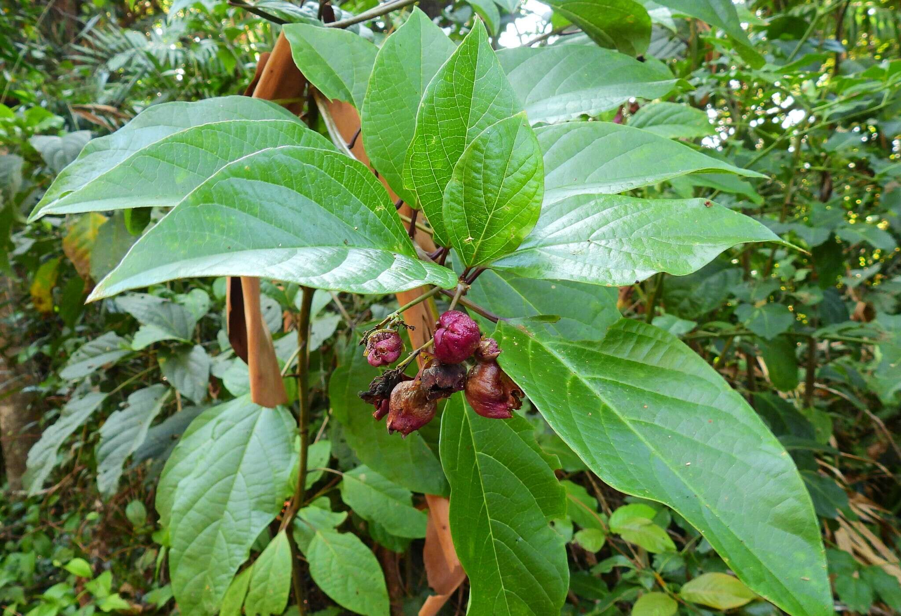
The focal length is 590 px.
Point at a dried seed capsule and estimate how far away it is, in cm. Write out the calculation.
Position in the image: (492, 391)
Edge pixels: (472, 366), (512, 416)
Span in the image = sqrt((512 - 472)^2 + (416 - 366)^2) = 64 px
Physical span: about 2.9 cm
Distance = focal length * physical span / span in the image = 590 * 2.9 / 64 = 26.7 cm
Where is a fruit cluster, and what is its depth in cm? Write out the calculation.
Position in the image: (439, 375)
Edge pixels: (360, 393), (502, 371)
Span in the image = sqrt((502 - 360)^2 + (393 - 371)^2) = 144 px
Physical span: about 6.5 cm
Distance = focal length * physical span / span in the image = 590 * 6.5 / 144 = 26.6 cm
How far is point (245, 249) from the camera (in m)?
0.20
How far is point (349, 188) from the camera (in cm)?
25.3
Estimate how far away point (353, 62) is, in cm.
37.4
